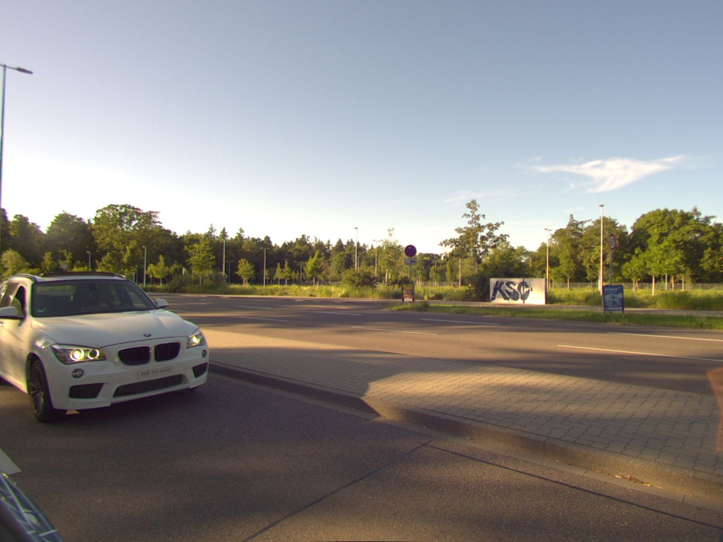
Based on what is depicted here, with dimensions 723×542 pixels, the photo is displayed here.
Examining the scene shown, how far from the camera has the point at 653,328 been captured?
13.3 m

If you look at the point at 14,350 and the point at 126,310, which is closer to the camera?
the point at 14,350

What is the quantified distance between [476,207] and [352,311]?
1186 centimetres

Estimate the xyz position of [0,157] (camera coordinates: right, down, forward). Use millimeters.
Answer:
(-18392, -5644, 23315)

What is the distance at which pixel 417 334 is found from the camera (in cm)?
1177

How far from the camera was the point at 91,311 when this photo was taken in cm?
609

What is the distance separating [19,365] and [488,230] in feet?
88.0

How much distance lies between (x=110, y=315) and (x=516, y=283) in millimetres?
22776

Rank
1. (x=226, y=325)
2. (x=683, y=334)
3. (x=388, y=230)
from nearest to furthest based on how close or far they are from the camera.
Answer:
(x=683, y=334) → (x=226, y=325) → (x=388, y=230)

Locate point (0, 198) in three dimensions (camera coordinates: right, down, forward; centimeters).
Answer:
(-1837, -363, 2329)

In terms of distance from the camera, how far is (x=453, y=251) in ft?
97.5

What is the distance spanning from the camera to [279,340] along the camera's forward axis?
10771mm

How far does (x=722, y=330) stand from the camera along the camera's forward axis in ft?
42.3

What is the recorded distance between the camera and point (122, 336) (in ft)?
17.3

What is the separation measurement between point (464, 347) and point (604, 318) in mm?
8617

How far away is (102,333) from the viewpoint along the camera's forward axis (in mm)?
5228

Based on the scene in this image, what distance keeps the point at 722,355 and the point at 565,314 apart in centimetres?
946

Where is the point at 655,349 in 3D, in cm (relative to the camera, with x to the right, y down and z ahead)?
(583, 151, 883)

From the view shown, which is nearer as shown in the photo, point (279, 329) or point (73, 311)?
point (73, 311)

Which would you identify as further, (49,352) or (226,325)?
(226,325)

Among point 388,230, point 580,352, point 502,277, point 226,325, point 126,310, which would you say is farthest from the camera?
point 388,230

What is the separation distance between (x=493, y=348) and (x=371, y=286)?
82.4 ft

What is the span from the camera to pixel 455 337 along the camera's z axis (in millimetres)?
10906
